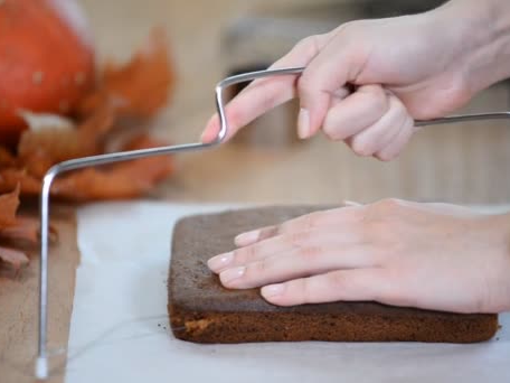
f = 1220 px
In camera coordinates, the chocolate sponge cake at (275, 321) has a depth of 71.1 centimetres.
